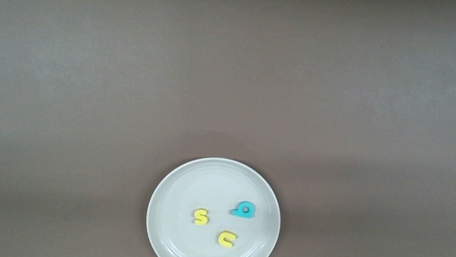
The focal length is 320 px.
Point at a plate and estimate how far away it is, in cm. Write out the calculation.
Pixel: (212, 212)
Edges: (146, 220), (279, 220)
Size in the image = 279 - 146 = 133 px
True size ≈ 19.8 cm
Distance from the camera = focal length × true size / size in the image = 320 × 19.8 / 133 = 47.6 cm
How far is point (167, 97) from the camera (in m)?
0.454
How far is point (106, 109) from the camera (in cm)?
45.3
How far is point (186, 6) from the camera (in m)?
0.432
